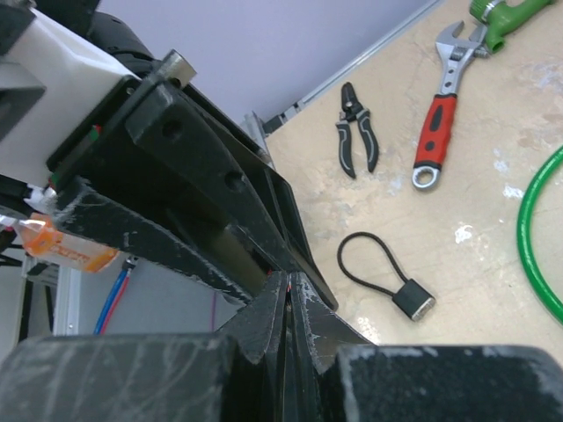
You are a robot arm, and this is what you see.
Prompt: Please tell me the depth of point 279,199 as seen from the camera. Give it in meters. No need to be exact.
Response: ~0.21 m

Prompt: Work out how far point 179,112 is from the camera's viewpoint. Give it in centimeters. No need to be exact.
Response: ~13 cm

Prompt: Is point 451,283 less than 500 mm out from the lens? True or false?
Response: True

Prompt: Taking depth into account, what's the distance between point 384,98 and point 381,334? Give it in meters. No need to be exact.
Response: ~0.33 m

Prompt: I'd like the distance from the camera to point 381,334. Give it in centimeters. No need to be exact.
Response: ~42 cm

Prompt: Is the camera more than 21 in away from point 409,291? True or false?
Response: False

